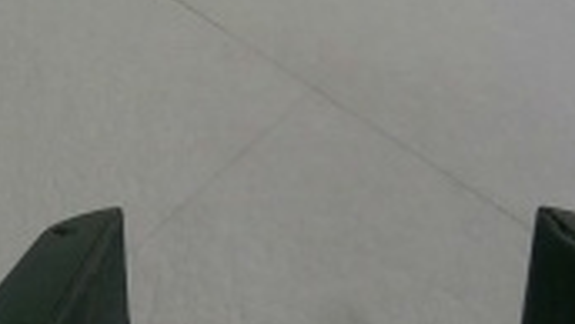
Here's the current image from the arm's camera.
Measure point (198, 118) to point (496, 28), straight line. Measure in centimeters.
7.7
Camera distance of point (356, 225)? Measure in centimeters.
15.1
Does point (198, 118) lie beyond 7 cm of the camera?
yes
I'd like to know which is nearer the camera: point (202, 198) or point (496, 28).
point (202, 198)
Camera-to-point (239, 11) range? Measure in centimeters.
18.8
How far away does point (546, 192) sit from the point where this was shot? Measure in centimeters.
15.5
